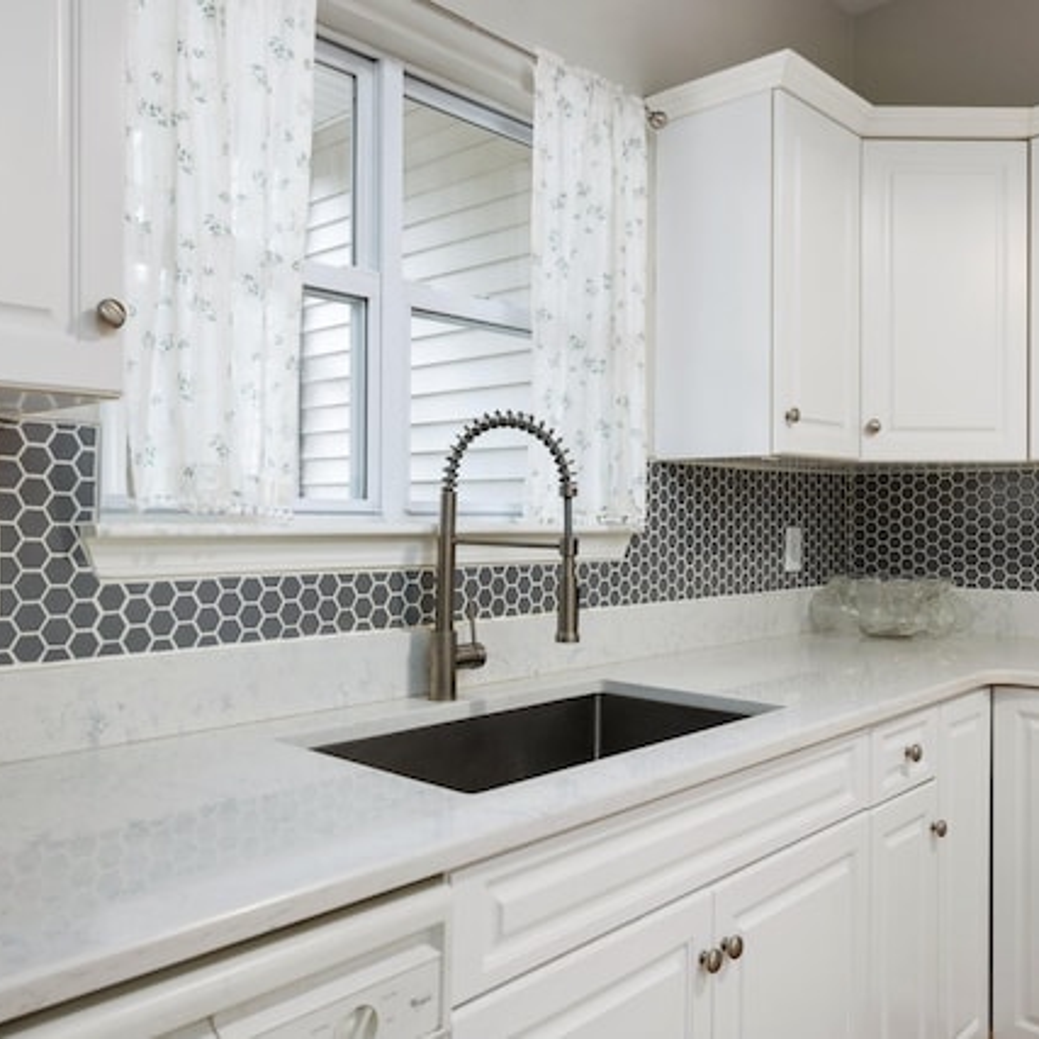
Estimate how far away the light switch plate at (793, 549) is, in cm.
283.2
